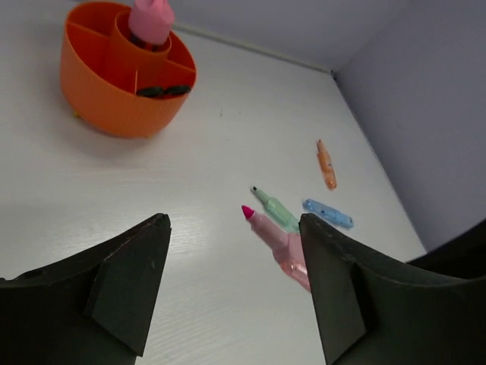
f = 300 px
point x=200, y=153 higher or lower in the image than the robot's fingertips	higher
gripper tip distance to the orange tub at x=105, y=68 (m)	0.28
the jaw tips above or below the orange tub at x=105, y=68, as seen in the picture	below
